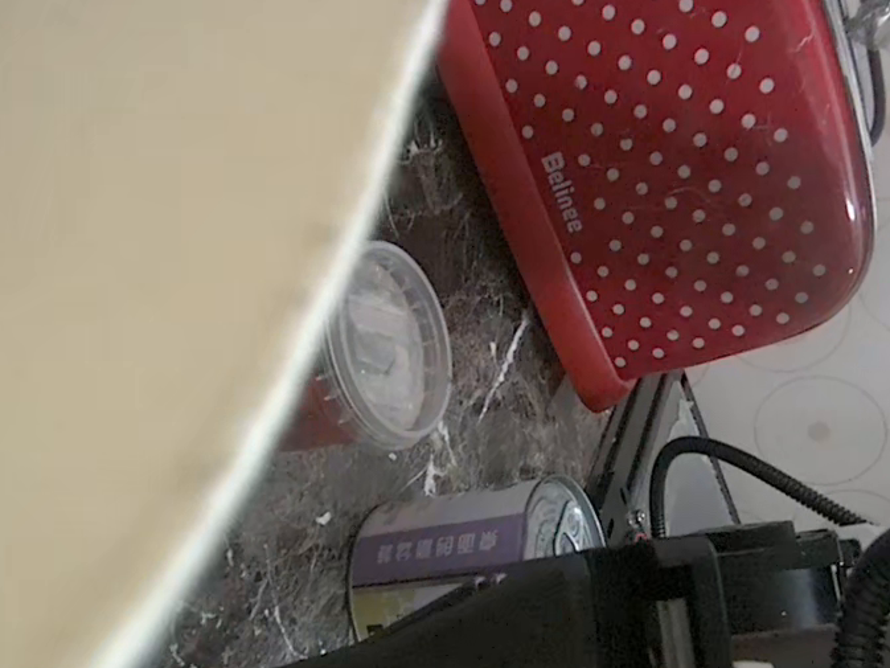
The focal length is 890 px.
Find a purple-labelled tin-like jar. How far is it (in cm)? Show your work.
Location: (443, 553)
Edges: (347, 581), (582, 491)
Size in the image = sqrt((582 - 347)^2 + (581 - 491)^2) = 252 px
Real size: about 10.1 cm
Depth = focal length * real size / size in the image = 890 * 10.1 / 252 = 35.7 cm
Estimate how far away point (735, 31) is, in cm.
42.3
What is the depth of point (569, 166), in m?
0.48
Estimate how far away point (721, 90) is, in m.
0.44
